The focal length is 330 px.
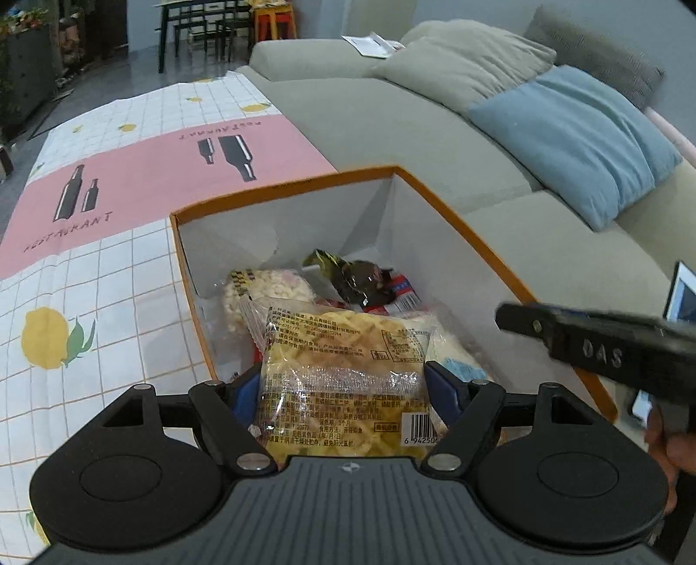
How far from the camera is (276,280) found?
0.277 m

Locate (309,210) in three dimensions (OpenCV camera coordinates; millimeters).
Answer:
(-36, -73, 282)

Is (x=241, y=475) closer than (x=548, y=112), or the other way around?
(x=241, y=475)

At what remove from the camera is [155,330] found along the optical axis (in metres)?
0.270

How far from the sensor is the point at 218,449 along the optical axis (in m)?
0.064

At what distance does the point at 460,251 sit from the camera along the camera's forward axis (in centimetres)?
26.1

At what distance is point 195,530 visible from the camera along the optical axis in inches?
1.52

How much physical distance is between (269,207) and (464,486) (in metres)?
0.248

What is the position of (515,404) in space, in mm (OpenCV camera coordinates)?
(52, 35, 88)

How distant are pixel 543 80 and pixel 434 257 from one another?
767 mm

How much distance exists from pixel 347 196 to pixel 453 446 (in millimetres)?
261

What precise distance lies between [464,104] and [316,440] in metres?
0.854

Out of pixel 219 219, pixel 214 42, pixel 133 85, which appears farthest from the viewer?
pixel 214 42

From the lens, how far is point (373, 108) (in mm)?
684

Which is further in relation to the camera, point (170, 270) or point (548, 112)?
point (548, 112)

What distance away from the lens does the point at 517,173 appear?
584mm

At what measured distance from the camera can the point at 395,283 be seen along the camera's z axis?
337mm

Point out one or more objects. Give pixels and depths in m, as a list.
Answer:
- lemon-print checked tablecloth (109,304): 0.274 m
- orange-rimmed white cardboard box (442,246): 0.280 m
